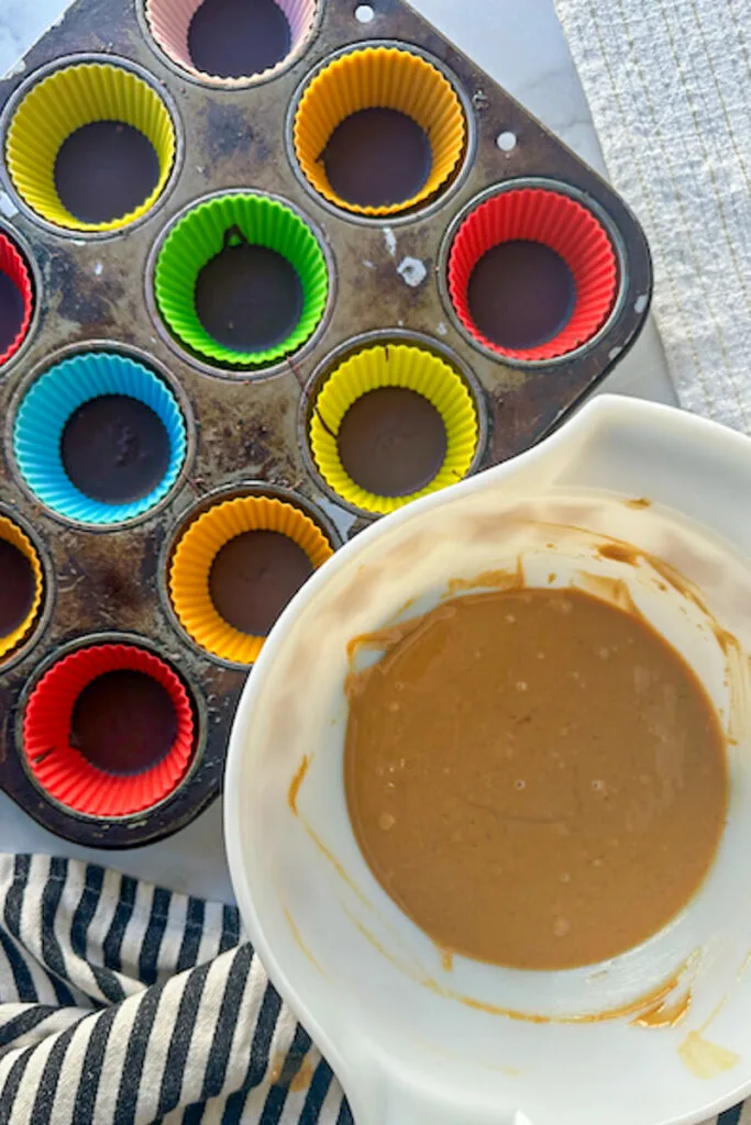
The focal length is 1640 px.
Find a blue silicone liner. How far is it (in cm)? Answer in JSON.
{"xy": [56, 413], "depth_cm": 67.5}
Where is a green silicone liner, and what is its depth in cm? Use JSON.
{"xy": [208, 243], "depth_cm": 67.3}
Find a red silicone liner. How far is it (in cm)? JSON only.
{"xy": [74, 764], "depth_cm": 67.6}
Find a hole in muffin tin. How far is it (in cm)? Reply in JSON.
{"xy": [363, 346], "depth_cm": 65.5}
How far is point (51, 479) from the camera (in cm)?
67.0
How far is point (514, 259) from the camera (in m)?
0.69
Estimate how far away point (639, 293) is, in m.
0.65
